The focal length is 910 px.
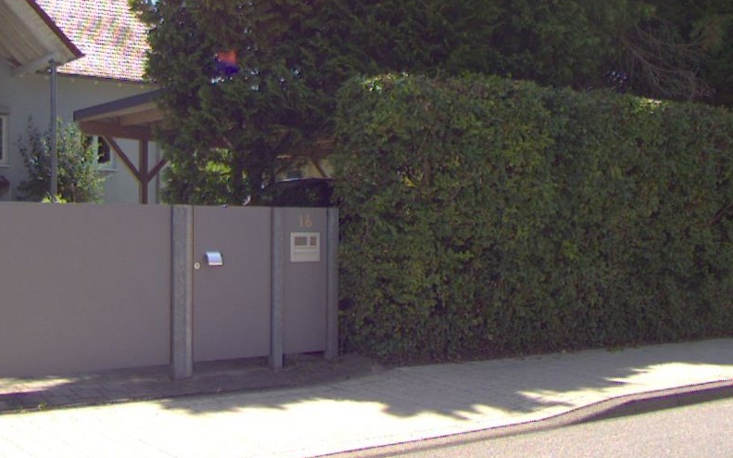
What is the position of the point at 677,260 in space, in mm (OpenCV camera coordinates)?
(3687, 362, 12041)

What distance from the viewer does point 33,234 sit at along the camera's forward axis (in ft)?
23.4

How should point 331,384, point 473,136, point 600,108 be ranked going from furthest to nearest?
point 600,108, point 473,136, point 331,384

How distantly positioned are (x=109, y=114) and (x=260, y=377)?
8.74 meters

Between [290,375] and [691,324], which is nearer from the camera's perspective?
[290,375]

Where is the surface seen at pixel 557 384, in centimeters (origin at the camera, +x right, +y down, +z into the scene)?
(155, 125, 811)

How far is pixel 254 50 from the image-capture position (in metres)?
11.0

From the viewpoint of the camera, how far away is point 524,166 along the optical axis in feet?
32.6

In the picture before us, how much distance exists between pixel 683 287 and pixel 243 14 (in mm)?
6359

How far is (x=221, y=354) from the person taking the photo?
869cm

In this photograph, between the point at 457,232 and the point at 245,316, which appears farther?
the point at 457,232

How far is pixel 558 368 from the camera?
891cm

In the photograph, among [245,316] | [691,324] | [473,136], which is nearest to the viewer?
[245,316]

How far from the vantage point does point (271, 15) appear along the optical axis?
1106 cm

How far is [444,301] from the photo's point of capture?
373 inches

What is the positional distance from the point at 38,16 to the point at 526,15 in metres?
11.5

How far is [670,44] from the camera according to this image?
13291mm

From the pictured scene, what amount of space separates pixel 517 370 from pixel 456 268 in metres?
1.23

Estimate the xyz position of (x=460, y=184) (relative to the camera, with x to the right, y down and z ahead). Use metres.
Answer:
(0.88, -0.42, 9.34)

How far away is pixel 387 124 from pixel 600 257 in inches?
133

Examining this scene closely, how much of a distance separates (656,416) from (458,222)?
8.48 ft

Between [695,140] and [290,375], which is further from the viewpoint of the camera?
[695,140]

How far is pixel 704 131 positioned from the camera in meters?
12.3
